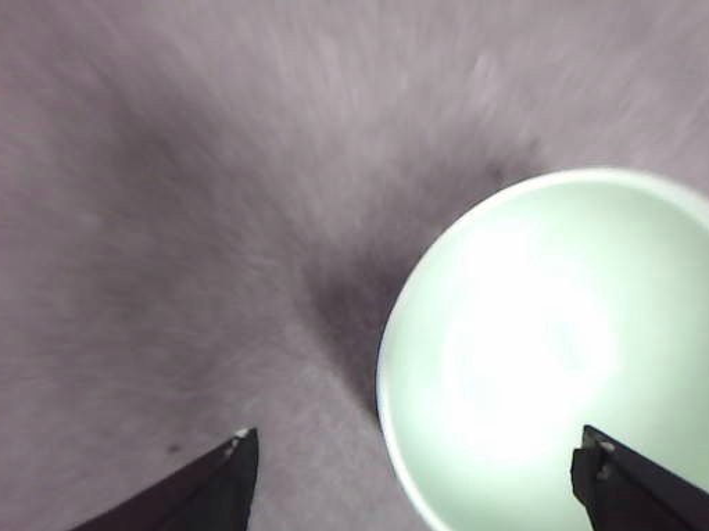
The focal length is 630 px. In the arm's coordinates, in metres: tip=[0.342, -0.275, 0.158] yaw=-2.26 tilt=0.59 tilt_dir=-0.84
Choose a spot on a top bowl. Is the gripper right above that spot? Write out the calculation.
Top bowl: at (583, 372)
Going straight down, the gripper lands at: (392, 457)
Offset right in the image ≈ 0.090 m
Offset up in the image ≈ 0.040 m
Image right, in the arm's axes = (cos(yaw), sin(yaw)) = (cos(-2.26), sin(-2.26)) = (-0.636, -0.772)
Image up, in the arm's axes = (-sin(yaw), cos(yaw)) = (0.772, -0.636)
Move = offset right · image right + offset up · image up = 0.090 · (-0.636, -0.772) + 0.040 · (0.772, -0.636) = (-0.026, -0.095) m
New position = tip + move = (0.342, -0.275) + (-0.026, -0.095) = (0.316, -0.370) m
Length of the move = √((-0.026)² + (-0.095)²) = 0.098 m
Lined up (within 0.02 m)? 0.098 ≥ 0.02, so no
